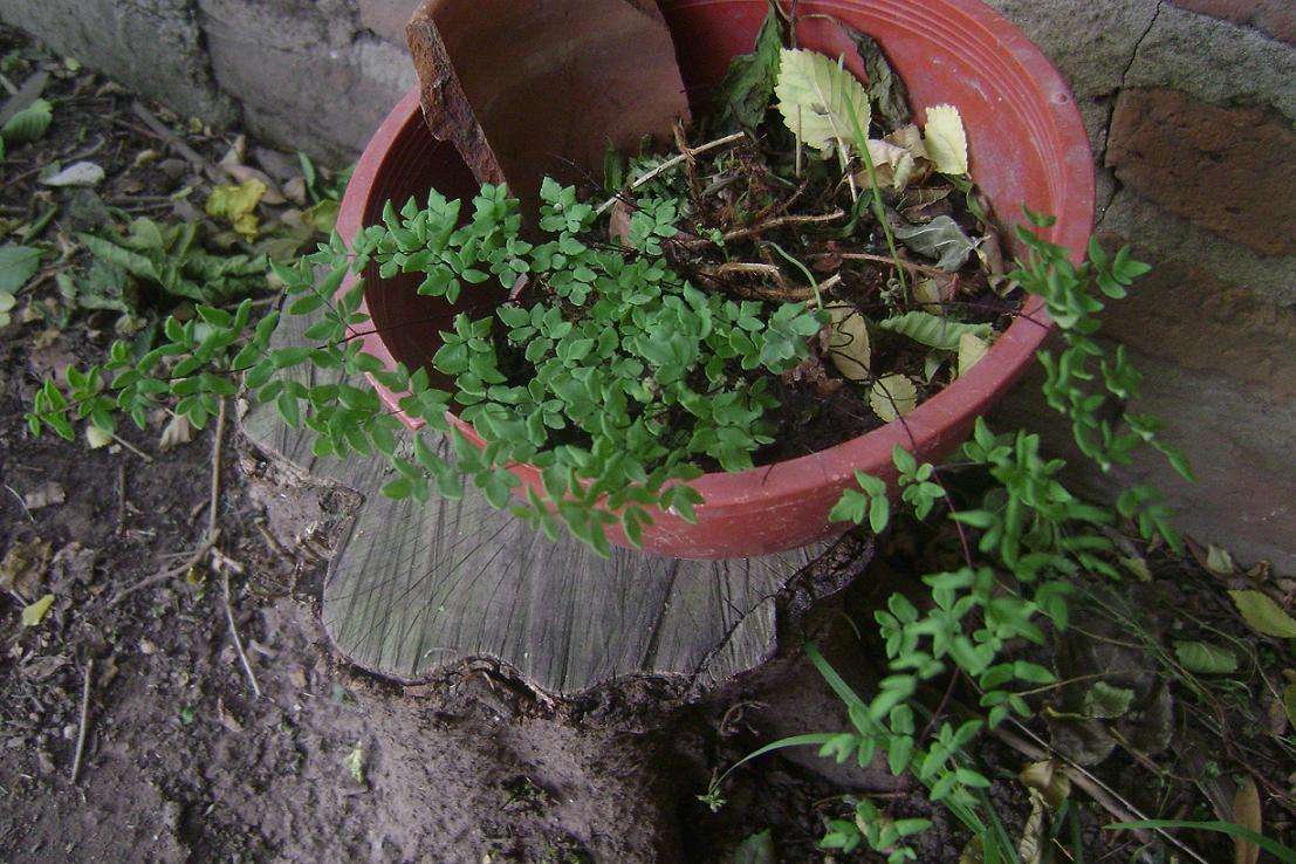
Query: Tell me the width of the thin stick at pixel column 670, row 166 in the real world.
Result: 0.5cm
Query: What is the length of the thin stick at pixel column 670, row 166 at its widest or tallest, whichever is longer?
(1) 8.4cm
(2) 2.0cm
(3) 1.0cm
(4) 4.1cm
Result: (1)
Query: how big is the green leaf at pixel column 934, row 329 lengthwise
(1) 5.4cm
(2) 3.5cm
(3) 1.5cm
(4) 2.3cm
Result: (1)
